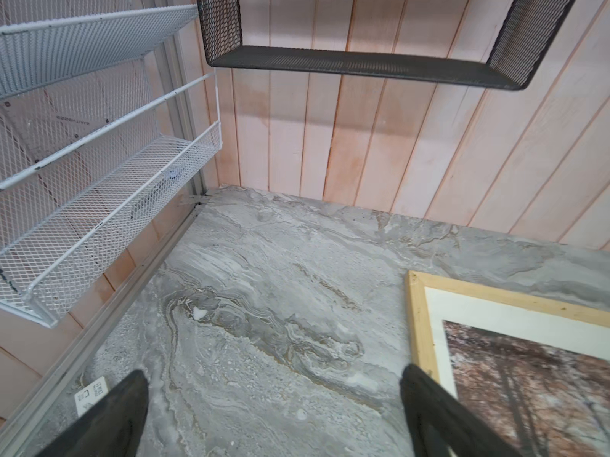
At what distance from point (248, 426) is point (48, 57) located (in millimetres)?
361

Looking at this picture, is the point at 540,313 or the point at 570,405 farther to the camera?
the point at 540,313

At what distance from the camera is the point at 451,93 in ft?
1.382

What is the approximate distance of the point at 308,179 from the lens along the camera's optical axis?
54.0cm

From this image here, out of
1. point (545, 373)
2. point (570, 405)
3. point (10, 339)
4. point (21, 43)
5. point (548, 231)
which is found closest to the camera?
point (21, 43)

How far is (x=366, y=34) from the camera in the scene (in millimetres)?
391

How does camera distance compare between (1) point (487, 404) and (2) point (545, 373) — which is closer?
(1) point (487, 404)

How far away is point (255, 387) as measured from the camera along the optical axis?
28.9cm

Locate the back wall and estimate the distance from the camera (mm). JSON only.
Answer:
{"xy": [350, 138], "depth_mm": 480}

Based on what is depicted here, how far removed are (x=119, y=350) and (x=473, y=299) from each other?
48.8 cm

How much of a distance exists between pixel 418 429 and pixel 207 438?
0.843 ft

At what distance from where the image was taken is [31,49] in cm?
15.3

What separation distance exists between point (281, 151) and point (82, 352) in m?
0.436

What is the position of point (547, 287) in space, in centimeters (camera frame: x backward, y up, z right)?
(-44.8, -8.6, 37.3)

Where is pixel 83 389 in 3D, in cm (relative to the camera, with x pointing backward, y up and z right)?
(-25.1, -16.7, -24.7)

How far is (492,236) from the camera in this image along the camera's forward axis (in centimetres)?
52.3

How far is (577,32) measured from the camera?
1.212 ft

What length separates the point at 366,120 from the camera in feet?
1.505
